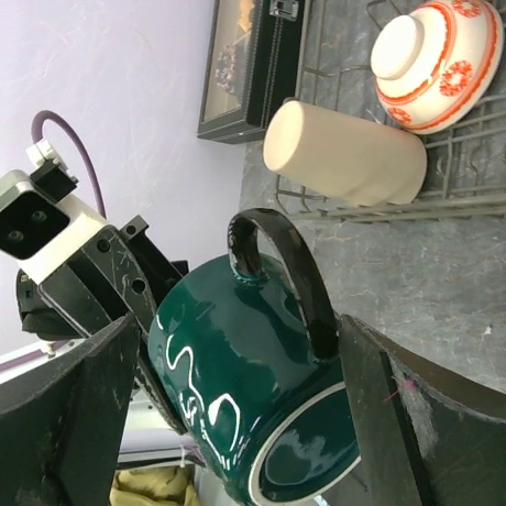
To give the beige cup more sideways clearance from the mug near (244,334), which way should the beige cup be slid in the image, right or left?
right
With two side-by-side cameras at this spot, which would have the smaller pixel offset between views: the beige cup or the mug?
the beige cup
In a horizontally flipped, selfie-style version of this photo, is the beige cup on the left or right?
left
